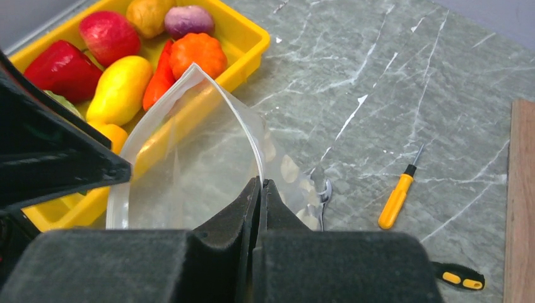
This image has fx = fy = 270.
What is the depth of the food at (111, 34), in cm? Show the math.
Physical size ≈ 6.7 cm
Edges: (87, 47), (131, 25)
Apparent size = √((131 − 87)² + (47 − 25)²) = 49 px
Depth = focal length × physical size ÷ apparent size = 270 × 6.7 ÷ 49 = 36.9 cm
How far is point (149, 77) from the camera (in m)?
0.40
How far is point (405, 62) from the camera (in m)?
0.47
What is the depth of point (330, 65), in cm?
46.0
